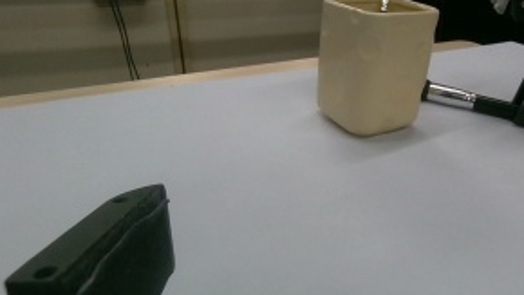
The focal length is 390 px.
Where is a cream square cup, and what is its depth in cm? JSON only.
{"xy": [374, 53], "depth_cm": 31.2}
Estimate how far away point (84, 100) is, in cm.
39.7
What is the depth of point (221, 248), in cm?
23.3
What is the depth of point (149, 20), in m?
1.357
